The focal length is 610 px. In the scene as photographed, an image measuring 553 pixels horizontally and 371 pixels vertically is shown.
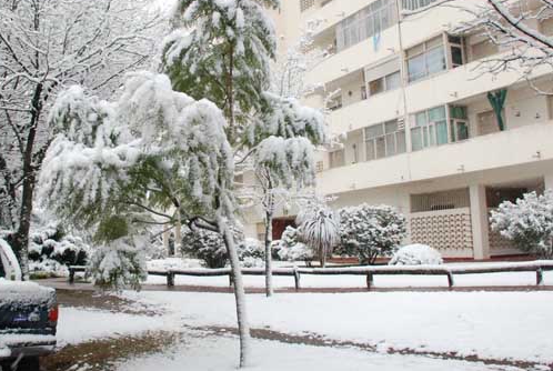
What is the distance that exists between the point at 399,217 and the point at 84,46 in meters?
13.4

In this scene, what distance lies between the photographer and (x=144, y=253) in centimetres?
751

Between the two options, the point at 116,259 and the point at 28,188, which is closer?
the point at 116,259

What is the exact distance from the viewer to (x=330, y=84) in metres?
31.7

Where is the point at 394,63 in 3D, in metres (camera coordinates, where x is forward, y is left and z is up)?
(27.24, -5.21, 5.39)

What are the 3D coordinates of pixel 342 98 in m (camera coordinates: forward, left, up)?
(31.95, -3.42, 4.54)

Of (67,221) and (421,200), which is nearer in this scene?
(67,221)

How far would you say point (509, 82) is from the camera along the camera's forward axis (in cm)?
2235

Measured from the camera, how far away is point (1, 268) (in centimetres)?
802

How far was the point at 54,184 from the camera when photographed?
20.7ft

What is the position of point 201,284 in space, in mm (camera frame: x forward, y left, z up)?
(20001, 2451, -3235)

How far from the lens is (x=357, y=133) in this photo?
30.6 metres

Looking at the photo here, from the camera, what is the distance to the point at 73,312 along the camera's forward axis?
13099mm

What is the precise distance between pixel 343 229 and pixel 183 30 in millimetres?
15004

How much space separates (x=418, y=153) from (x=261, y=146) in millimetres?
19588

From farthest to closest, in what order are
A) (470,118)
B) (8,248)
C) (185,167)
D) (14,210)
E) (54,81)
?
(470,118), (14,210), (54,81), (8,248), (185,167)

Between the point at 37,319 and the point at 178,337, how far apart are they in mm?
3169

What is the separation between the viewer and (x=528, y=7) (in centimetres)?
2170

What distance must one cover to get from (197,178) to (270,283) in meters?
8.49

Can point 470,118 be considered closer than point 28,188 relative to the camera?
No

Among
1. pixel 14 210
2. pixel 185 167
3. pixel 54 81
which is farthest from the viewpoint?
pixel 14 210

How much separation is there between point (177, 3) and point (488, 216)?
21.2 m

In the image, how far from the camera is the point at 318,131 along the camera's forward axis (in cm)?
756
